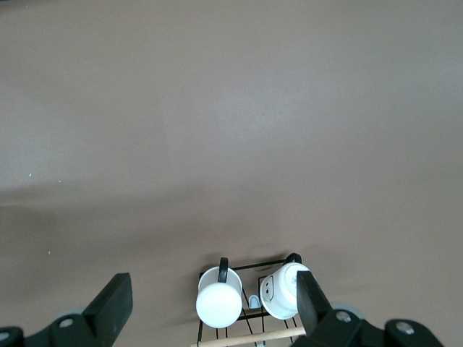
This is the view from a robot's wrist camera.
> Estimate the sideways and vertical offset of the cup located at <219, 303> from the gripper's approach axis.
11 mm to the left, 216 mm down
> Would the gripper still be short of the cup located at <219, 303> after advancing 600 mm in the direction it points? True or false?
false
